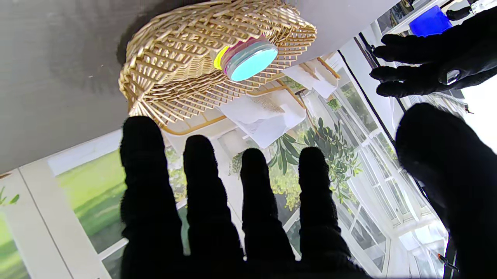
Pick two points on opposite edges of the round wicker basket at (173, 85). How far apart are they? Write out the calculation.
True size ≈ 25.6 cm
Edges: (120, 89), (299, 13)
Size in pixels = √((299 − 120)² + (89 − 13)²) = 194 px
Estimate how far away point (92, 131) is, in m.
0.410
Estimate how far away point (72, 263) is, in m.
0.383
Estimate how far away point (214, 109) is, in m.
0.625
